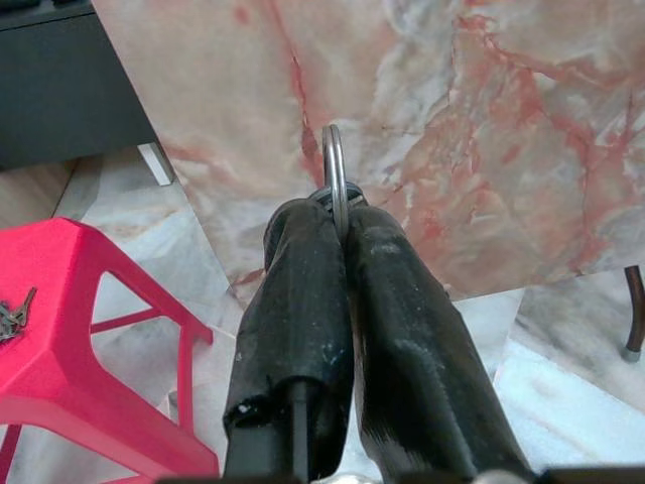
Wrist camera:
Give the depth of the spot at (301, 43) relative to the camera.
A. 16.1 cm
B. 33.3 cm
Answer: B
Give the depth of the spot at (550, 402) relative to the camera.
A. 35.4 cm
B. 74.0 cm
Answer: B
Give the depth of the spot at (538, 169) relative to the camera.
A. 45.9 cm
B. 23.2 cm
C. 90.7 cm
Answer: A
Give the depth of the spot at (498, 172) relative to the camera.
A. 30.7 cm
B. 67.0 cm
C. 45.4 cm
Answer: C
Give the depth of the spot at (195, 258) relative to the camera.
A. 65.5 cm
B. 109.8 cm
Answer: B
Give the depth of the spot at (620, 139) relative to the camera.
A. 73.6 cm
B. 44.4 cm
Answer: B
